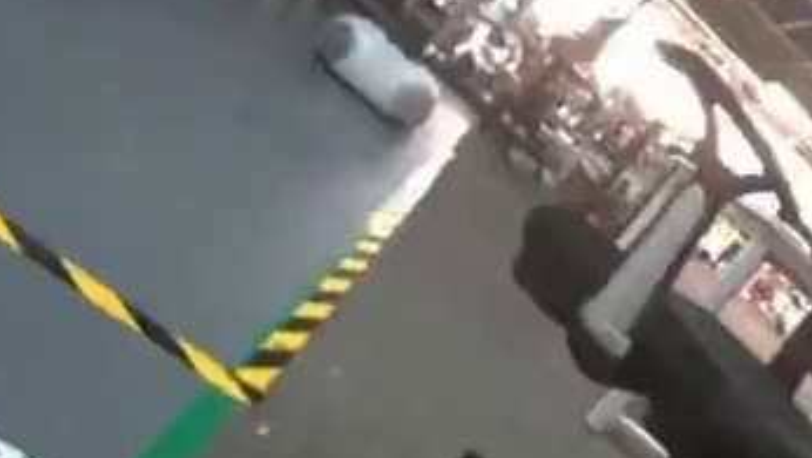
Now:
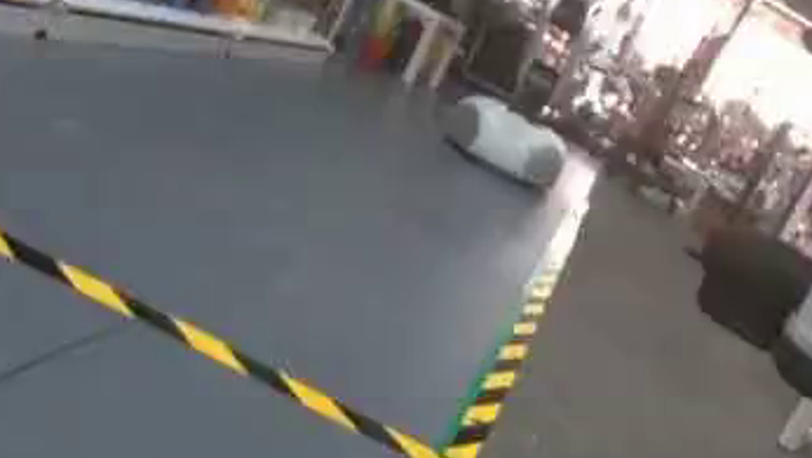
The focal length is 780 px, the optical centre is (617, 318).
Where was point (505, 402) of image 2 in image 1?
[314, 333]
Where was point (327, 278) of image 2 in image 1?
[142, 168]
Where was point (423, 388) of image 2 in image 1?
[226, 304]
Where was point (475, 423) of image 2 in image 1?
[276, 349]
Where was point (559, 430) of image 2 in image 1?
[365, 372]
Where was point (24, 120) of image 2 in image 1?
out of view
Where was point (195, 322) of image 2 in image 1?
out of view
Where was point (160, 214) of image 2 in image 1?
out of view
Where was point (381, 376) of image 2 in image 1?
[181, 283]
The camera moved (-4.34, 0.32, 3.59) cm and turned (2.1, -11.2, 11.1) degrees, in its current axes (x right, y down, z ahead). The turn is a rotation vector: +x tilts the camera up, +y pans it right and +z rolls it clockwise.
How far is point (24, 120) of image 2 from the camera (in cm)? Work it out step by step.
Same point in image 1: out of view, so can't triangulate
Estimated depth ≈ 160.8 cm
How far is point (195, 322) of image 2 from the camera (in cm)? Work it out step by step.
Same point in image 1: out of view, so can't triangulate
Estimated depth ≈ 124.0 cm
